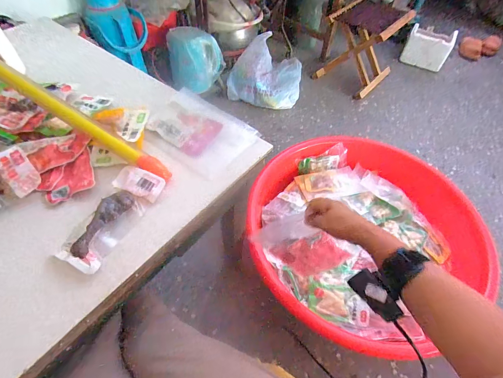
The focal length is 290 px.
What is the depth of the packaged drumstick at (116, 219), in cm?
40.9
